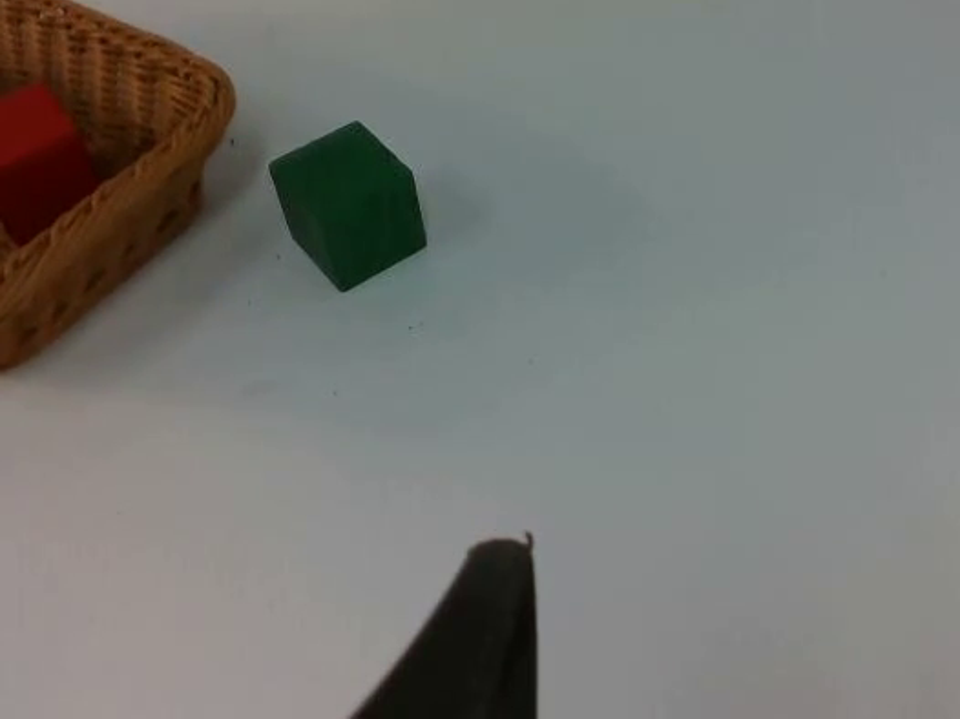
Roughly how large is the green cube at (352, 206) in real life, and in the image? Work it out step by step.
Physical size ~ 6.7 cm
Endpoints: (319, 139), (384, 269)
Apparent size = sqrt((384 - 319)**2 + (269 - 139)**2) = 145 px
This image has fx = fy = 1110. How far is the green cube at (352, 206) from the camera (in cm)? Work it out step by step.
Distance = focal length * physical size / apparent size = 1110 * 6.7 / 145 = 51.3 cm
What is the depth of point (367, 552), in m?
0.438
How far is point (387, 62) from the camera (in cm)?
64.1
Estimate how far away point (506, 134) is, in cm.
59.7
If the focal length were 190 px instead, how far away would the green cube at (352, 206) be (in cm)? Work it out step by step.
Distance = focal length * physical size / apparent size = 190 * 6.7 / 145 = 8.8 cm
